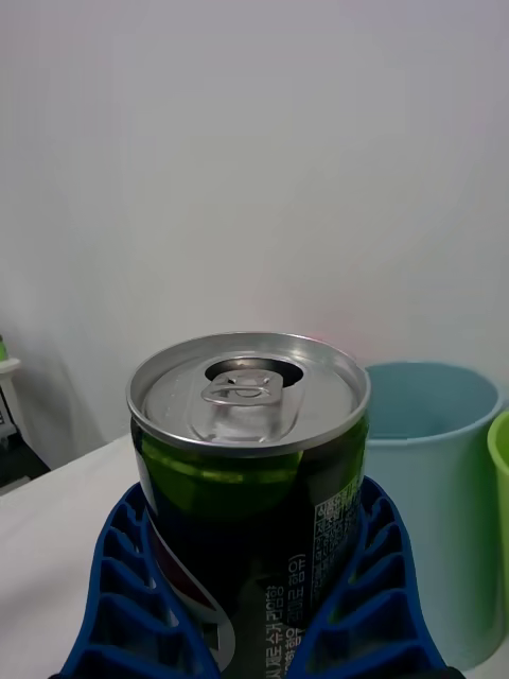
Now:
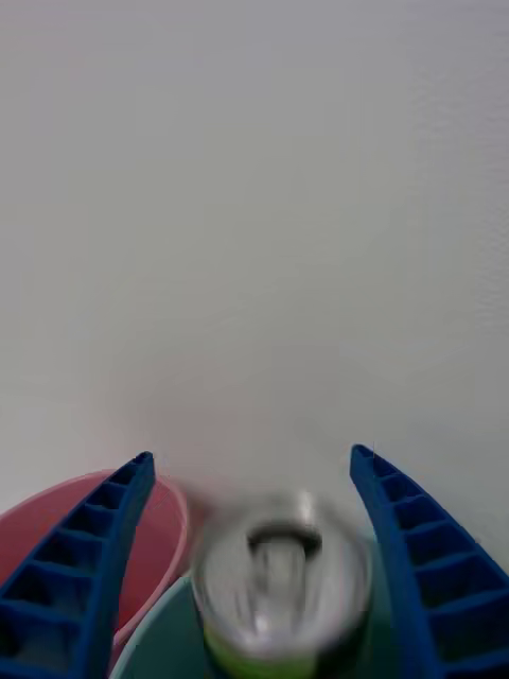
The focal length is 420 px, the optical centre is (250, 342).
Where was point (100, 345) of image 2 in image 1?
[288, 273]
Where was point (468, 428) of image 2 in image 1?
[493, 298]
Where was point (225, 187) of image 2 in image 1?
[376, 180]
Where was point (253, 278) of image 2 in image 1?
[386, 226]
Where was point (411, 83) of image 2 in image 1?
[468, 132]
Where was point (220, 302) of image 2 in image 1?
[366, 241]
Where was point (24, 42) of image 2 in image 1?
[276, 111]
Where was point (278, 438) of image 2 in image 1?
[391, 319]
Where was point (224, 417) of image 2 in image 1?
[360, 310]
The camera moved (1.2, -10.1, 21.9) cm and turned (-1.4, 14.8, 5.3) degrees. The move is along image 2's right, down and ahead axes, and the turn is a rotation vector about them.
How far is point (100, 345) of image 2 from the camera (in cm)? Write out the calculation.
Match in image 1: (288, 273)
Lens distortion: small
Without the rotation = (288, 273) rotated by (1.4, -14.8, -5.3) degrees = (172, 263)
Shift in y = 263 − 345 = -82 px
Pixels from centre = 263 − 342 = -79 px
Depth = (focal length × move down − pixels from centre × move ahead) / shift = (420 × (-10.1) − (-79) × 21.9) / (-82) = (-4242 − (-1730.1)) / (-82) = -2511.9 / (-82) = 30.6 cm
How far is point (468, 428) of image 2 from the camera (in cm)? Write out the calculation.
Match in image 1: (493, 298)
Lens distortion: small
Without the rotation = (493, 298) rotated by (1.4, -14.8, -5.3) degrees = (360, 277)
Shift in y = 277 − 428 = -151 px
Pixels from centre = 277 − 342 = -65 px
Depth = (focal length × move down − pixels from centre × move ahead) / shift = (420 × (-10.1) − (-65) × 21.9) / (-151) = (-4242 − (-1423.5)) / (-151) = -2818.5 / (-151) = 18.7 cm
